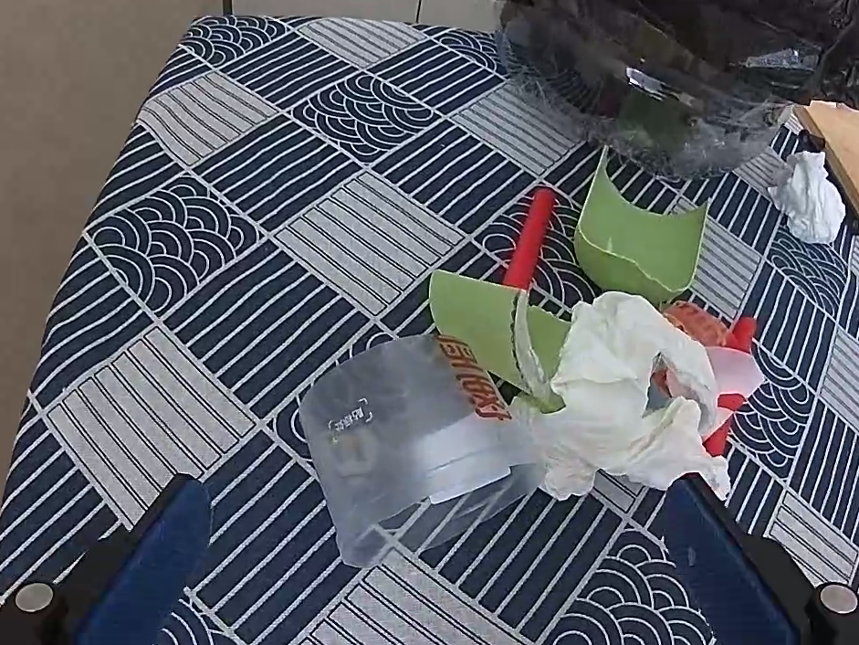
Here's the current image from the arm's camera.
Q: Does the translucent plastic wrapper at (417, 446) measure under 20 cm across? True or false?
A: true
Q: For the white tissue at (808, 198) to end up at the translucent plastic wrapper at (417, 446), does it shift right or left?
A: left
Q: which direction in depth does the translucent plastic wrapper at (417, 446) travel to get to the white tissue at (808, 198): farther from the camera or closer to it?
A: farther
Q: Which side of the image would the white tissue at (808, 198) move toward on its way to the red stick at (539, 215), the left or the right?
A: left
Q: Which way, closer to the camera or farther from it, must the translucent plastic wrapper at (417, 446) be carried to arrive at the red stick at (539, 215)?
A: farther
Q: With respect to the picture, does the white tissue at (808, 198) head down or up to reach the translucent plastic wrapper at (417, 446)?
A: down
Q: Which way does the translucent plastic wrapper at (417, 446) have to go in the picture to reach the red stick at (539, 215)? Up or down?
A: up
